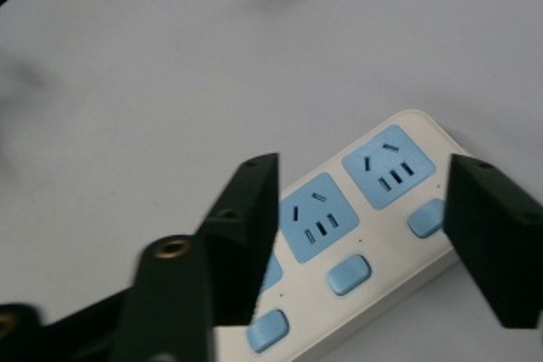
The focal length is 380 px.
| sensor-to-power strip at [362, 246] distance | 6 in |
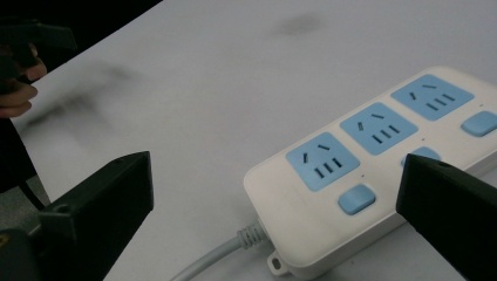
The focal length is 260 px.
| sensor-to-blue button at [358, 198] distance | 5 in |
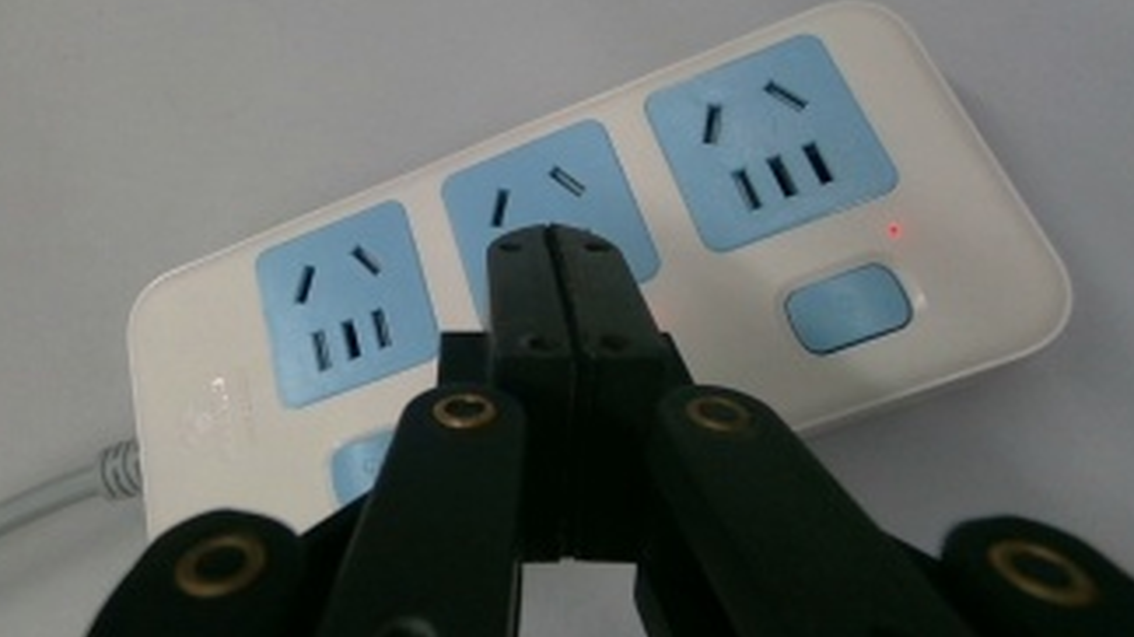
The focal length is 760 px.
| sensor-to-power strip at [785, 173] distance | 5 in |
